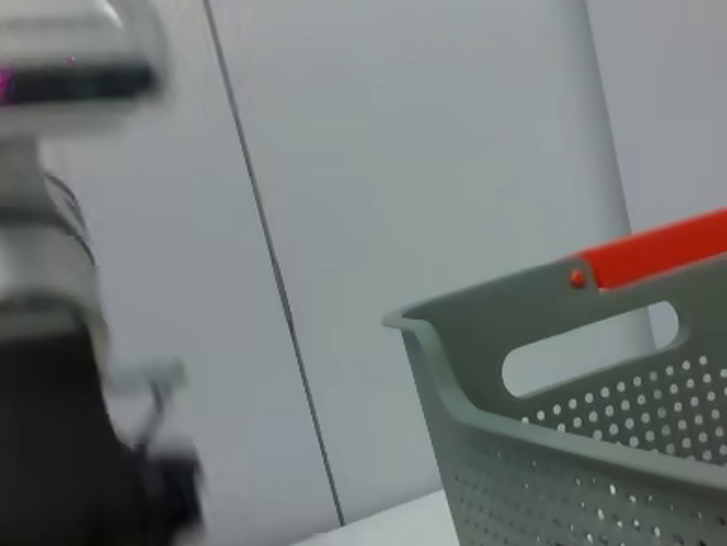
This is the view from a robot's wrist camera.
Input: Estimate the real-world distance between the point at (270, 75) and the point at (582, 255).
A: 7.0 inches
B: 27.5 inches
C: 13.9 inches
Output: C
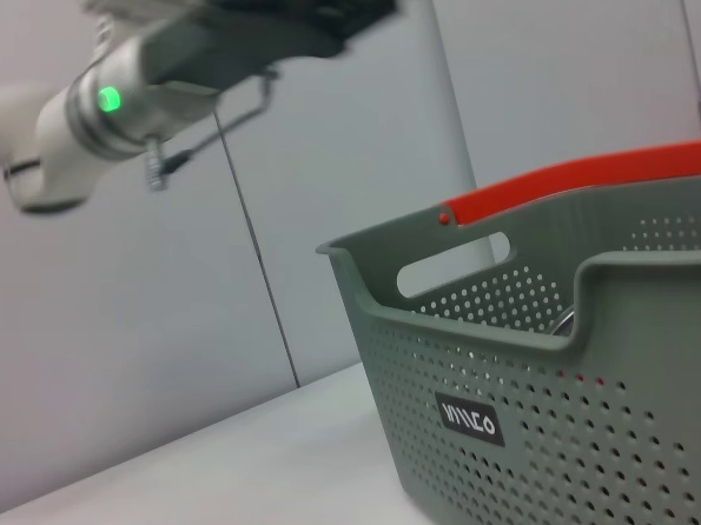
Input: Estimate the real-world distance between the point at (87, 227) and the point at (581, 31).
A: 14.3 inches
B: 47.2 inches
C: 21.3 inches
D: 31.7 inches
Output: C
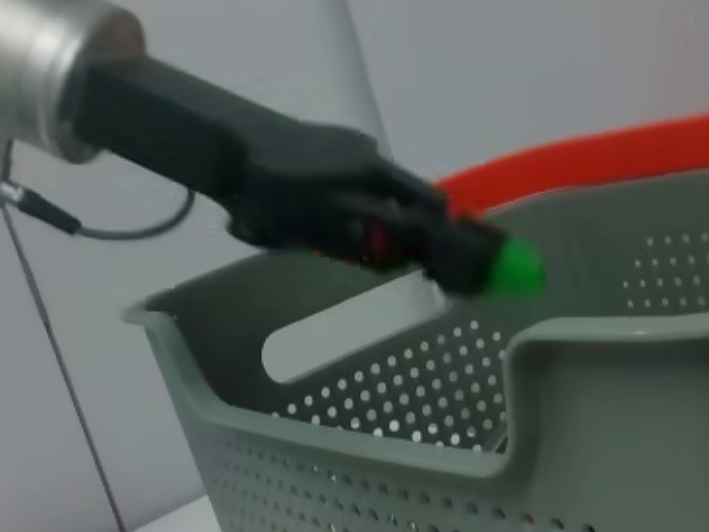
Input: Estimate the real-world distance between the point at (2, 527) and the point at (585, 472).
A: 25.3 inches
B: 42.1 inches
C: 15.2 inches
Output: A
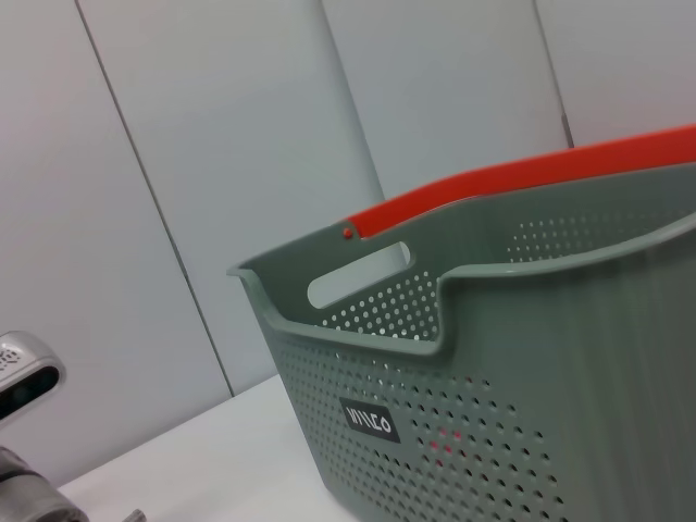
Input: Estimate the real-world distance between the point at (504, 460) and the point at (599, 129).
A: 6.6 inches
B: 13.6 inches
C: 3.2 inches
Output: B
